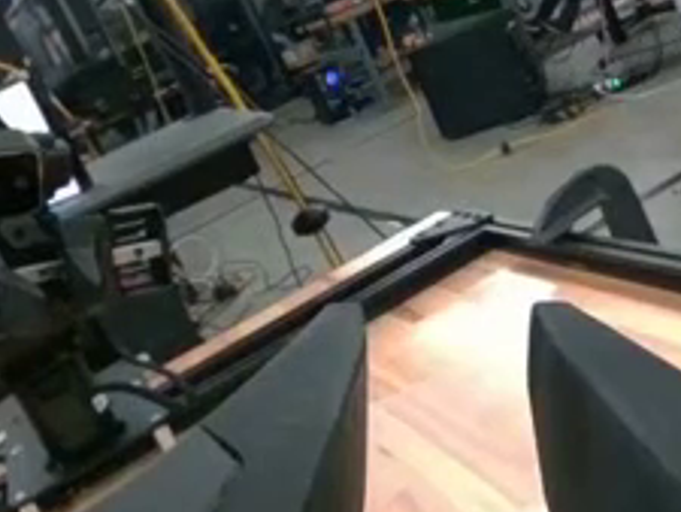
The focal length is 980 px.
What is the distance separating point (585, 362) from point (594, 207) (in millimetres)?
729

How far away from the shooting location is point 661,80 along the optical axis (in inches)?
190.82

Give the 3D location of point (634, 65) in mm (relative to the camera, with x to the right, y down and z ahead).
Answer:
(1545, -1005, 5013)

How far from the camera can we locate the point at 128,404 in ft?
2.684

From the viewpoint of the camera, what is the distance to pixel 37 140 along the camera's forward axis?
61.9cm

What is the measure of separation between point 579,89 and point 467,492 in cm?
477.1

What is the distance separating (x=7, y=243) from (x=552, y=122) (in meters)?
4.611

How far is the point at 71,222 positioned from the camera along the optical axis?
0.613 metres

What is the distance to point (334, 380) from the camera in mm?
86

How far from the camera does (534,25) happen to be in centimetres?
540.9

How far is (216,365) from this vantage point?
0.872m

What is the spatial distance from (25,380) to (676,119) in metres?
3.802

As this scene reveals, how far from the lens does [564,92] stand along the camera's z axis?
5.101m

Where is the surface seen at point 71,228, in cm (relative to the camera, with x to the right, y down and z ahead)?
(-16.6, -1.8, 60.8)

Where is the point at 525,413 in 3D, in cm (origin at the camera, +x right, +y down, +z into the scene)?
(11.1, 9.3, 59.0)

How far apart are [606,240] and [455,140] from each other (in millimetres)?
4663

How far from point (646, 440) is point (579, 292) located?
659 mm

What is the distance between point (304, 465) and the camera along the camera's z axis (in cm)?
7.0
